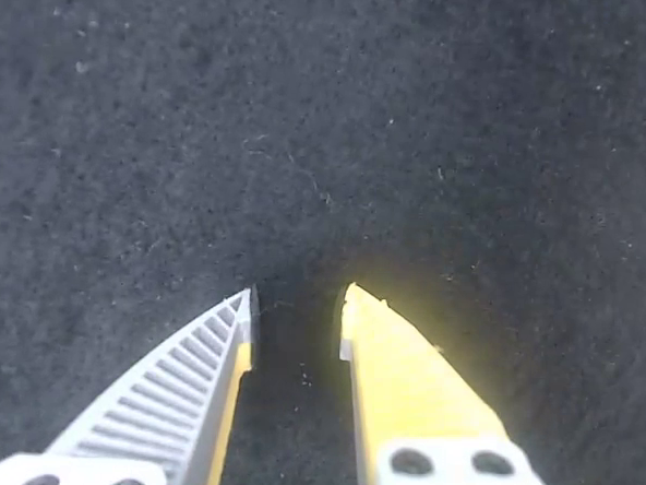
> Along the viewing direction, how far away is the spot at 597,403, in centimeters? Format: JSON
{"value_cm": 13.4}
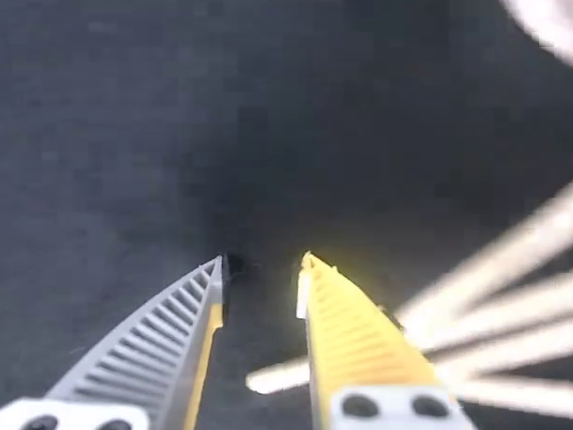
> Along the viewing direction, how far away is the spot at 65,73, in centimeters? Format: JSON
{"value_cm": 10.1}
